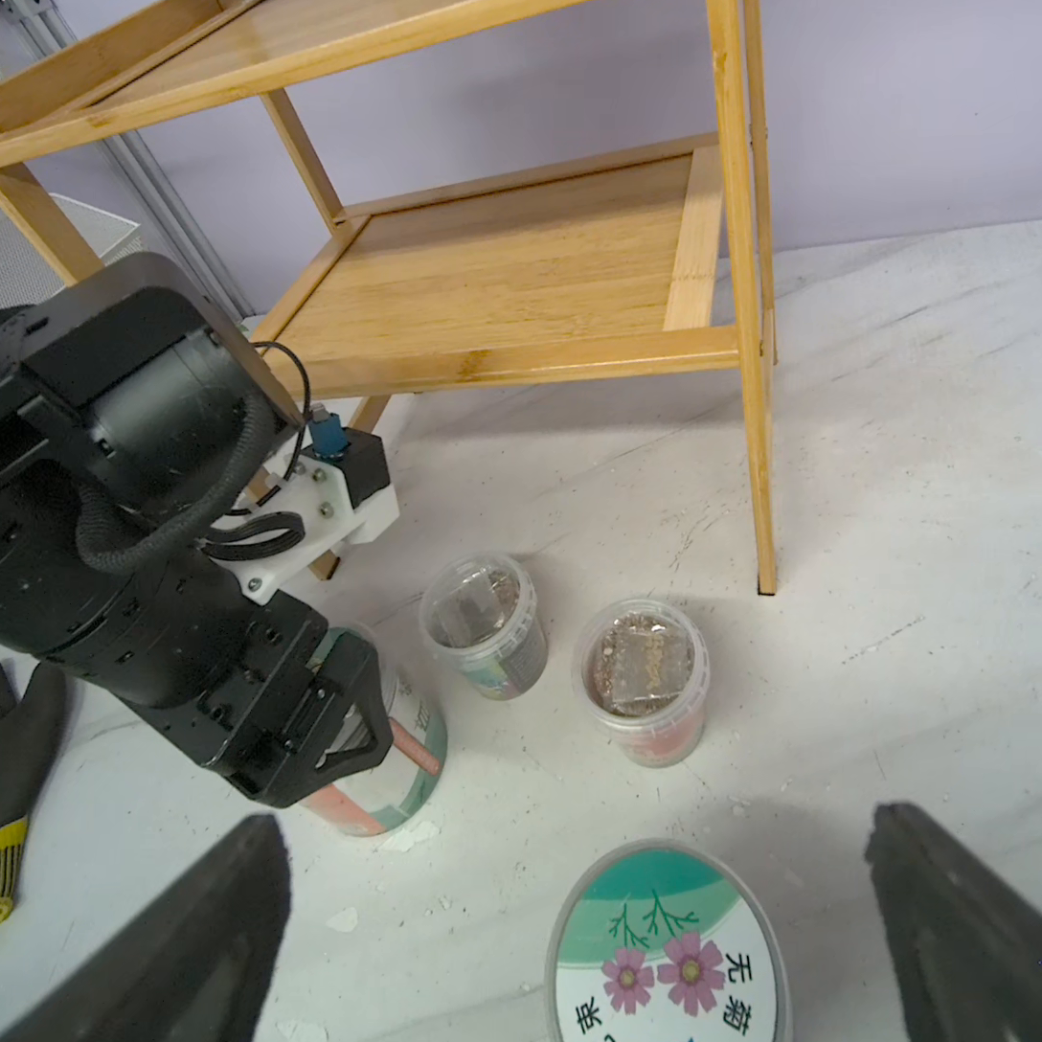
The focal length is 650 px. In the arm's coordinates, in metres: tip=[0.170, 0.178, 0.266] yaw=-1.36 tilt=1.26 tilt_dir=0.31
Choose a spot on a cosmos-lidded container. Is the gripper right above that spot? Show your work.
Cosmos-lidded container: pixel (666, 959)
Going straight down, the gripper lands at: (721, 1023)
Gap right in the image ~ -0.017 m
Gap up in the image ~ 0.017 m
Image right, in the arm's axes = (cos(yaw), sin(yaw)) = (cos(-1.36), sin(-1.36)) = (0.209, -0.978)
Image up, in the arm's axes = (-sin(yaw), cos(yaw)) = (0.978, 0.209)
Move = gap right * image right + gap up * image up = -0.017 * (0.209, -0.978) + 0.017 * (0.978, 0.209) = (0.013, 0.020) m
Goal = tip + move = (0.170, 0.178) + (0.013, 0.020) = (0.183, 0.198) m
Distance to move = sqrt(0.013**2 + 0.020**2) = 0.024 m
Lined up (within 0.02 m)? 0.024 >= 0.02, so no
